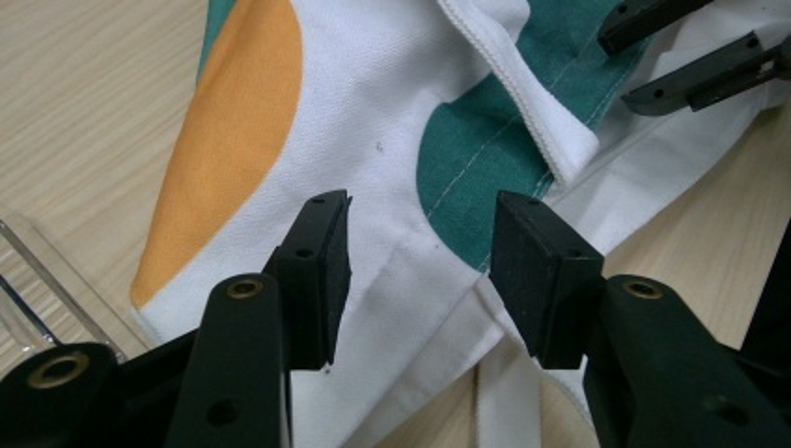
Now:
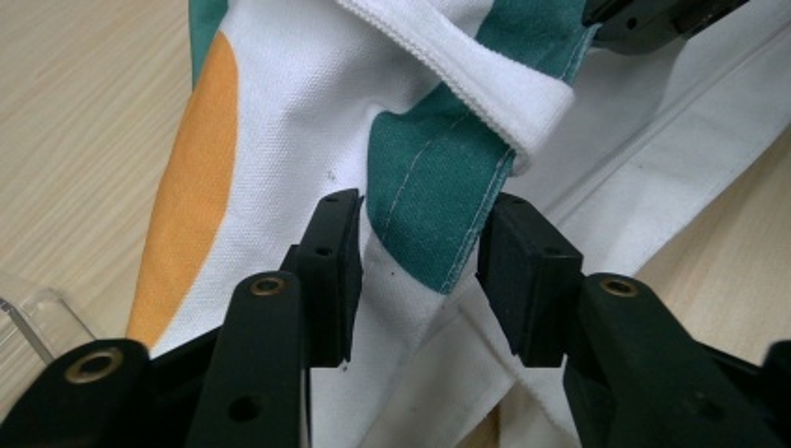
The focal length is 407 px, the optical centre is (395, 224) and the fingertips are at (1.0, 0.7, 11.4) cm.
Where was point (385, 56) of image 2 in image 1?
[444, 47]
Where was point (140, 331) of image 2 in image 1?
[160, 255]
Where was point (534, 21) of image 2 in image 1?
[557, 35]
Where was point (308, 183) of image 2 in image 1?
[359, 148]
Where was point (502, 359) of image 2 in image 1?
[495, 316]
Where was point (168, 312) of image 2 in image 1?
[198, 242]
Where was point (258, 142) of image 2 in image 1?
[323, 101]
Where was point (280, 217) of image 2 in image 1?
[330, 172]
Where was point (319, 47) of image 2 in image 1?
[389, 27]
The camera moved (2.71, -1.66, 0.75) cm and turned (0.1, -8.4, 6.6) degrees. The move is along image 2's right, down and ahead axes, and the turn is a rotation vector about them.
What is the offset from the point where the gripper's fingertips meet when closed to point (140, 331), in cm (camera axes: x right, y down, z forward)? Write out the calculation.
Same point in image 1: (160, 255)
Lens distortion: small
Without the rotation = (160, 255) rotated by (-0.1, 8.4, -6.6) degrees = (238, 275)
Parallax in x = 238 - 140 = 98 px
Pixels from centre = 238 - 395 = -157 px
Depth = (focal length * move right - pixels from centre * move ahead) / parallax = (407 * 2.71 - (-157) * 0.75) / 98 = (1102.97 - (-117.75)) / 98 = 1220.72 / 98 = 12.5 cm
Right of the camera = (x - centre x) * depth / focal length = (140 - 395) * 12.5 / 407 = -7.8 cm
Down from the camera = (y - centre y) * depth / focal length = (331 - 224) * 12.5 / 407 = 3.3 cm
Offset = (right, down, depth) - fingertips = (-7.8, 3.3, 12.5) - (1.0, 0.7, 11.4) = (-8.8, 2.6, 1.1) cm
Between the fingers? no
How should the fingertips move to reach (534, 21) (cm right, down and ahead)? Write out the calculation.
Same point in image 1: (557, 35)
Lens distortion: small
Without the rotation = (557, 35) rotated by (-0.1, 8.4, -6.6) degrees = (605, 1)
Parallax in x = 605 - 534 = 71 px
Pixels from centre = 605 - 395 = 210 px
Depth = (focal length * move right - pixels from centre * move ahead) / parallax = (407 * 2.71 - 210 * 0.75) / 71 = (1102.97 - 157.5) / 71 = 945.47 / 71 = 13.3 cm
Right of the camera = (x - centre x) * depth / focal length = (534 - 395) * 13.3 / 407 = 4.5 cm
Down from the camera = (y - centre y) * depth / focal length = (21 - 224) * 13.3 / 407 = -6.6 cm
Offset = (right, down, depth) - fingertips = (4.5, -6.6, 13.3) - (1.0, 0.7, 11.4) = (3.5, -7.3, 1.9) cm
Between the fingers? no
